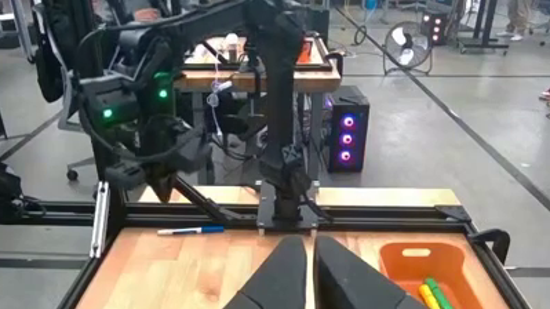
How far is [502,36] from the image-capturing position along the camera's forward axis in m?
5.567

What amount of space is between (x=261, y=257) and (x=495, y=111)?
12.152 ft

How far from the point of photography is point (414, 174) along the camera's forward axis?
2802mm

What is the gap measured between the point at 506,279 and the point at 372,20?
513.1 cm

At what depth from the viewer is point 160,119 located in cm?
64.3

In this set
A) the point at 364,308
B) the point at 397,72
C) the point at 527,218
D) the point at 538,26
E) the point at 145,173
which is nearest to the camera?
the point at 364,308

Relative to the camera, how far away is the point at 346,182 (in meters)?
2.654

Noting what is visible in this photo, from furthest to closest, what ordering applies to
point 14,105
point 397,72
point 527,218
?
point 397,72, point 14,105, point 527,218

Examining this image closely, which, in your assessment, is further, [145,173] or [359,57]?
[359,57]

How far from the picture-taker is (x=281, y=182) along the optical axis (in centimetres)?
86.7

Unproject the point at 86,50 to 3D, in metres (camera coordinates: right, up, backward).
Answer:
(-0.308, 0.169, -0.739)

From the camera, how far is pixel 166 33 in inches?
24.33

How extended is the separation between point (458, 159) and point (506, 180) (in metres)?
0.347

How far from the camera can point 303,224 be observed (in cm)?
88.9

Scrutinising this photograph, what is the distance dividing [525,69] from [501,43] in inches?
28.62

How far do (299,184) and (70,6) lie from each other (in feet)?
1.630

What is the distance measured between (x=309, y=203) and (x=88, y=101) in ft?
1.539

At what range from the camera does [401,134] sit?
3.408 metres

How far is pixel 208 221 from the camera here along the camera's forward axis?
0.900 metres

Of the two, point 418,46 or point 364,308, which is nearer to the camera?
point 364,308

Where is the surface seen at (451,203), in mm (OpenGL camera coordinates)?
(373, -105, -951)

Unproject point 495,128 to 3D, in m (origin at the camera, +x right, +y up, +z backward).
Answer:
(1.707, 0.192, -3.524)

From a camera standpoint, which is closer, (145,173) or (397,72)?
(145,173)
